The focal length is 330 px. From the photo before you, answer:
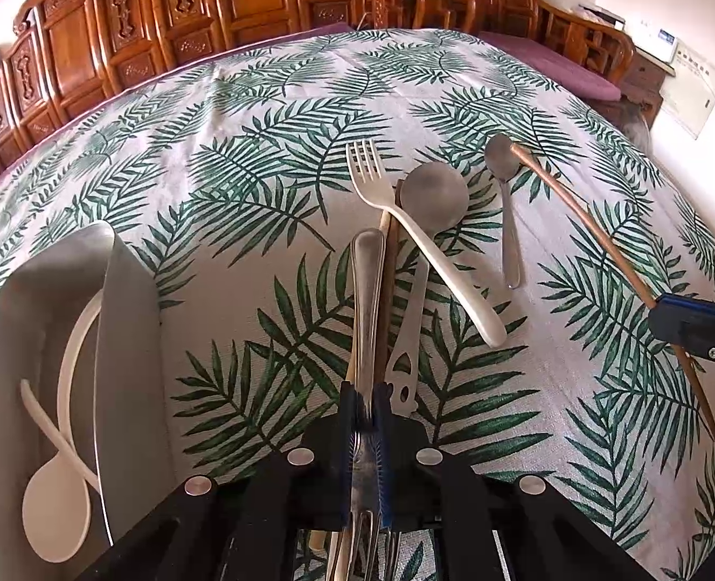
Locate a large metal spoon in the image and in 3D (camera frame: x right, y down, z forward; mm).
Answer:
[432, 196], at (47, -59, 200)

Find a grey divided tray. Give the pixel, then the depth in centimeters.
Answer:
(128, 347), 12.2 centimeters

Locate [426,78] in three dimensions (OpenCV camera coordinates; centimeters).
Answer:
(8.1, -25.8, 33.7)

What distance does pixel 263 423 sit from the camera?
137 mm

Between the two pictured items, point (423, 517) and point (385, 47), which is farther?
point (385, 47)

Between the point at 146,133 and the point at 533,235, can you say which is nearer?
the point at 533,235

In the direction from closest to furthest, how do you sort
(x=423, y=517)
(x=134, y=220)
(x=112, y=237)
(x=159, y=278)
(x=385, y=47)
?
(x=423, y=517)
(x=112, y=237)
(x=159, y=278)
(x=134, y=220)
(x=385, y=47)

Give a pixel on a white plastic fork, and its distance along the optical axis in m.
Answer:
[419, 234], 0.179 m

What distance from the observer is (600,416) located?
0.423 feet

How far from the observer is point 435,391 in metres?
0.144

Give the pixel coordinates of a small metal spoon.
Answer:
(508,213)

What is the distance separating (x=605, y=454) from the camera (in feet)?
0.386

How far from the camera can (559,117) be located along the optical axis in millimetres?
301

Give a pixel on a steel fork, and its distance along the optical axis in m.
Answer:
(368, 288), 0.160 m

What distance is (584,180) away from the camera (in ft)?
0.767

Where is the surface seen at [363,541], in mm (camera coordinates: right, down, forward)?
(2, 101, 106)

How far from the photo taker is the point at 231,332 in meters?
0.162

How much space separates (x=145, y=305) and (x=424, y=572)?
0.187m

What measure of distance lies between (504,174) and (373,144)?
10.6 centimetres

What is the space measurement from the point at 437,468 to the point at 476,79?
1.441 feet

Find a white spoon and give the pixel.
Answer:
(55, 504)

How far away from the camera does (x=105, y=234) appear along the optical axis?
0.138m

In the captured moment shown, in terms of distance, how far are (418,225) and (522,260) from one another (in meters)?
0.068
